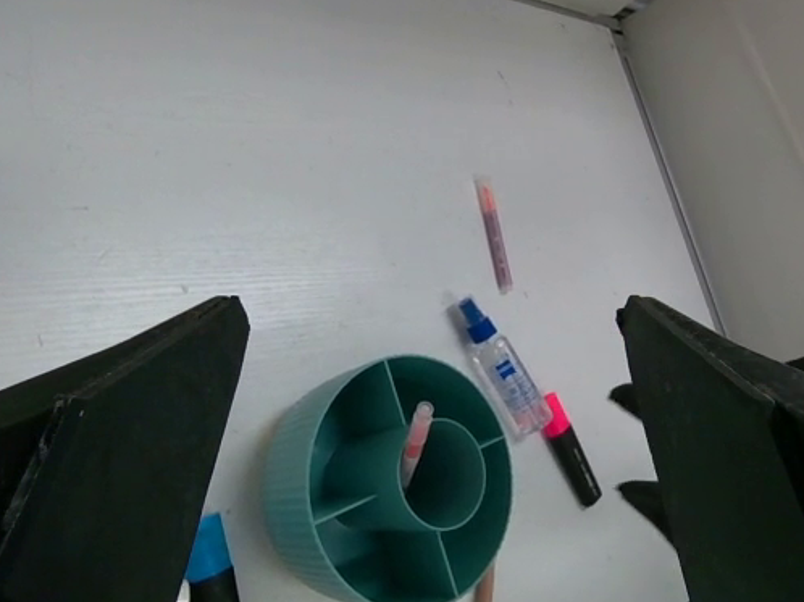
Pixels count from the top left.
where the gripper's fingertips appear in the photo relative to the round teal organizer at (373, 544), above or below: Above.
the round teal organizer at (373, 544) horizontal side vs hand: Left.
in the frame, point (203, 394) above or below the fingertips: Below.
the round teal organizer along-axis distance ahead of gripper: 24 millimeters.
